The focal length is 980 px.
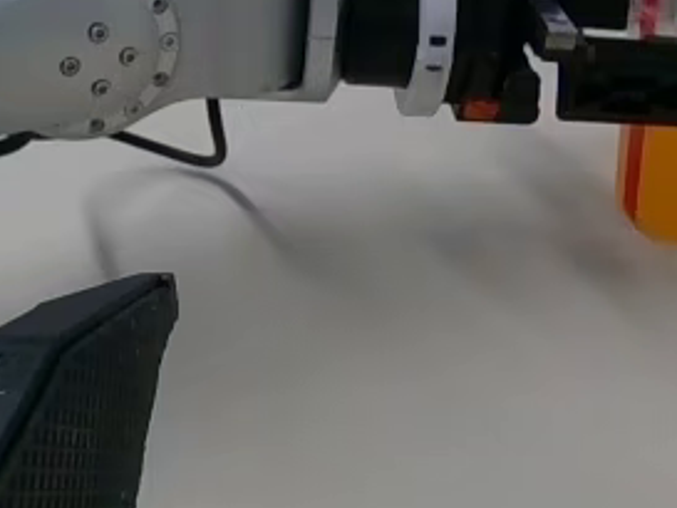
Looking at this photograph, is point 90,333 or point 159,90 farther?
point 159,90

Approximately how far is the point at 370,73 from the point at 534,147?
0.434ft

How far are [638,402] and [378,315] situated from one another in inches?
3.52

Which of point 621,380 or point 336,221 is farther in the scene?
point 336,221

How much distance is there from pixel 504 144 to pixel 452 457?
189mm

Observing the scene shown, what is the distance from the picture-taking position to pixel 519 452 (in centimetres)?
27.0

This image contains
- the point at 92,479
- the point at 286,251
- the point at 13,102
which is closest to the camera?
the point at 92,479

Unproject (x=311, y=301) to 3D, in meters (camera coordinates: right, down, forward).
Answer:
(-0.009, 0.016, 0.337)

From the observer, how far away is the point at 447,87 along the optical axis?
0.31 meters

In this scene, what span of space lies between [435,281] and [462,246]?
0.02 m

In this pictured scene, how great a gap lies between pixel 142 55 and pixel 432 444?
137 millimetres

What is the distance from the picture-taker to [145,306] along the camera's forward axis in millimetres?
97

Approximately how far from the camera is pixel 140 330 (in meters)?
0.10

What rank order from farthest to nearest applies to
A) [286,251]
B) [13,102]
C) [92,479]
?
[286,251] > [13,102] > [92,479]

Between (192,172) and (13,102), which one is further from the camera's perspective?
(192,172)

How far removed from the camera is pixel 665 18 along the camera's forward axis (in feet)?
1.00

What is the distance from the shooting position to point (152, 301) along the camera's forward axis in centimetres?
9.9

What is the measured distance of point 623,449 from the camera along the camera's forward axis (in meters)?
0.27

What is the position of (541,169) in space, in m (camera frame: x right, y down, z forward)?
(0.084, -0.035, 0.403)

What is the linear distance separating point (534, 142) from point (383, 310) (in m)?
0.13

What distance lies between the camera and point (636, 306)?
0.32 m

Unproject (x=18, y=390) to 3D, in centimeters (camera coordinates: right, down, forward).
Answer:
(-2.3, 1.0, 7.3)

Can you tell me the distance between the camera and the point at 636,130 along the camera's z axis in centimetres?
33.2
